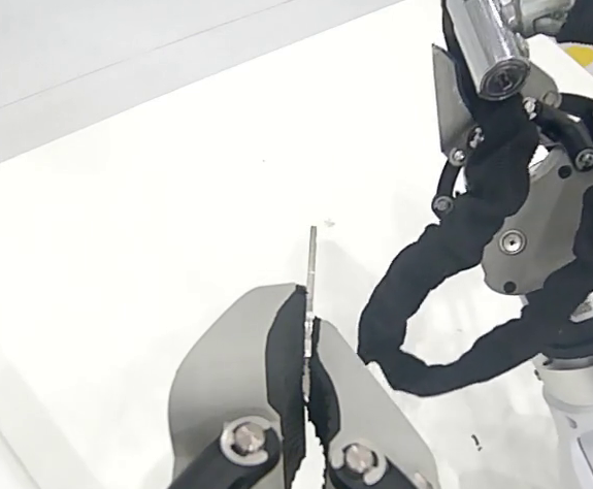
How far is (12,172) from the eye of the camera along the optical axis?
1.232 ft

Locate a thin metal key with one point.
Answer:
(311, 269)

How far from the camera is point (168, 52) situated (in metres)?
1.42

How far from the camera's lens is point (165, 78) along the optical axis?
1.36 meters

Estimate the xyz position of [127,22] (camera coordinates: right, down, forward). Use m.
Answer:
(-0.461, -0.601, 1.442)

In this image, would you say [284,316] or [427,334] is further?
[427,334]

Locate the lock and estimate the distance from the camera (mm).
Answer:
(494, 44), 180 mm

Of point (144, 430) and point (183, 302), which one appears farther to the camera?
point (183, 302)

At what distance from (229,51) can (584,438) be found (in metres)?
1.44

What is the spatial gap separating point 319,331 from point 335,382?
0.02 metres

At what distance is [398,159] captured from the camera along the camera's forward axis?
485mm

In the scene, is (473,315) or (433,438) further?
(473,315)

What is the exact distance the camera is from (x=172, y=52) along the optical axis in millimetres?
1420

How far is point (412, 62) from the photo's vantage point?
57.4cm

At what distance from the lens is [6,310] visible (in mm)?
318

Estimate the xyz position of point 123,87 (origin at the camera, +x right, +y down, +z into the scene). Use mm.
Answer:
(-435, -391, 1312)

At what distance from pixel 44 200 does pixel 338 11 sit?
1546 mm

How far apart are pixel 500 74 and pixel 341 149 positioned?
0.975 ft

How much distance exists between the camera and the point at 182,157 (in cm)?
42.2
